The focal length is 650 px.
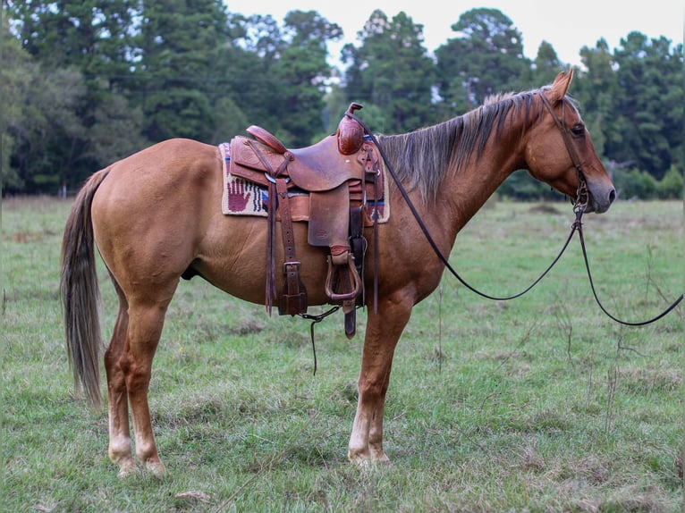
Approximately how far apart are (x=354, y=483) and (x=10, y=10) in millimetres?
35226

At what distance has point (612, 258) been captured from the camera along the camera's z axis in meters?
12.5

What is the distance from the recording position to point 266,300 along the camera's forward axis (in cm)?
392

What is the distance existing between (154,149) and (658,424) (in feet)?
12.6

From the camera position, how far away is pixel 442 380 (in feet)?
17.9

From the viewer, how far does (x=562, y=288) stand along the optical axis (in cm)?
973

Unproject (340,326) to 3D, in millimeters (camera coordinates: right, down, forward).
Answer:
(-25, 792, 7336)

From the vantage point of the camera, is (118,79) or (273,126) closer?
(118,79)

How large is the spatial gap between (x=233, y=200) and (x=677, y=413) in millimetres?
3553

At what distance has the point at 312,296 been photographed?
3.98 metres

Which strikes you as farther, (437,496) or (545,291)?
(545,291)

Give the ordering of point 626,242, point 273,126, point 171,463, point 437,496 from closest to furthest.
point 437,496
point 171,463
point 626,242
point 273,126

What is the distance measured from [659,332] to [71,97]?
30.4 meters

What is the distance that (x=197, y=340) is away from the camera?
21.3 feet

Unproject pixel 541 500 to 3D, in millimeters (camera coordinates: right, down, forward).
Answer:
(997, 1225, 3256)

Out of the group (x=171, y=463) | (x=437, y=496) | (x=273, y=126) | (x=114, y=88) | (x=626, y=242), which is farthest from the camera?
(x=273, y=126)

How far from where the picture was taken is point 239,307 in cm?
805

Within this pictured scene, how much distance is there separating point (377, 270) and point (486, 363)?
8.15 feet

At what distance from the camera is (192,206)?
3.72m

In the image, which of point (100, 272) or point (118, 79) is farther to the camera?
point (118, 79)

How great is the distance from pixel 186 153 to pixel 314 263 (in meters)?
0.99

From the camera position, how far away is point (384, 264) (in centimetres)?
396

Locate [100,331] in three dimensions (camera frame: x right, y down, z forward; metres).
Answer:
(-1.55, 0.48, 4.17)
